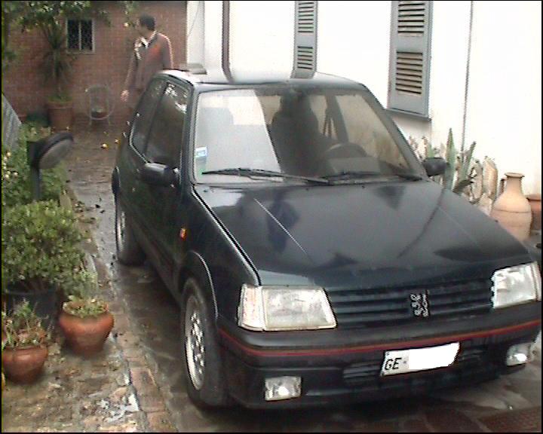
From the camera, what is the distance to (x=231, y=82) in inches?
205

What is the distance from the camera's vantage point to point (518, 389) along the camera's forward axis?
165 inches

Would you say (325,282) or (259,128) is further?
(259,128)

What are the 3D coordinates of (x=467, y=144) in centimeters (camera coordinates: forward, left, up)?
(782, -196, 73)

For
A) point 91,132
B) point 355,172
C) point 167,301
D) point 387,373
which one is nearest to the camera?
point 387,373

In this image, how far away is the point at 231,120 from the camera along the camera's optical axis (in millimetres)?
4941

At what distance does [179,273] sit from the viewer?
4.47 meters

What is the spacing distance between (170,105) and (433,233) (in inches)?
92.1

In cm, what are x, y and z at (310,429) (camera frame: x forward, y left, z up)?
(378, -19, -103)

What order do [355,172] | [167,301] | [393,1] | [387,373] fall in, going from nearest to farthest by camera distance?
[387,373] < [355,172] < [167,301] < [393,1]

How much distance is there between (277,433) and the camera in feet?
12.4

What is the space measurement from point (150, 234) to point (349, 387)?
2263 millimetres

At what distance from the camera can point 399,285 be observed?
360 cm

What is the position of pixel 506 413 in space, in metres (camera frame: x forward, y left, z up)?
(3.96, -1.19, -0.99)

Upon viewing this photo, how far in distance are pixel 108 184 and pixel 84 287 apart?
17.1ft

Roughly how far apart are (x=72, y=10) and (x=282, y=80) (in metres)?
8.86

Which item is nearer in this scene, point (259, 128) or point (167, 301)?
point (259, 128)

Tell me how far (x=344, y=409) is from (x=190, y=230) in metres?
1.30

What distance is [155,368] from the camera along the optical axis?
4719 mm

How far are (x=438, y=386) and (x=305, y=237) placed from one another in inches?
37.5

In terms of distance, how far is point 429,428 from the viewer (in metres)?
3.78

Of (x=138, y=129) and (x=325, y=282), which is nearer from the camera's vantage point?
(x=325, y=282)

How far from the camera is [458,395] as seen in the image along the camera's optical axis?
162 inches
